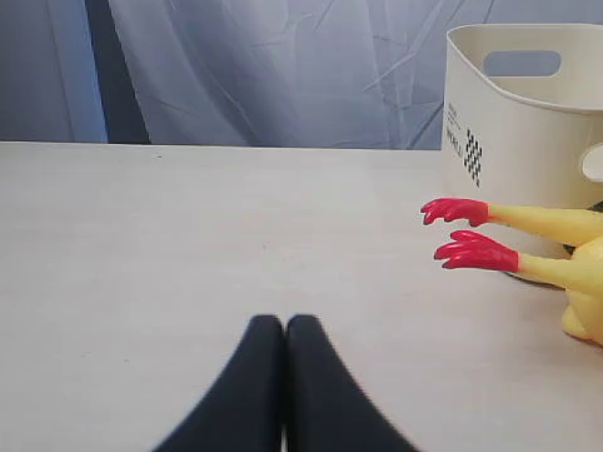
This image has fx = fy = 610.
For the log: distance between the surface at 509,410 and the red feet near 471,236 (cm)? Leave out the unit. 10.3
Which one is less deep in the scene, the surface at 54,19 or the red feet near 471,236? red feet near 471,236
Which one's nearer, the surface at 471,377 or the surface at 355,169? surface at 471,377
Let me know the depth of the surface at 509,410. Give it in cm. Leave out the unit. 37.1
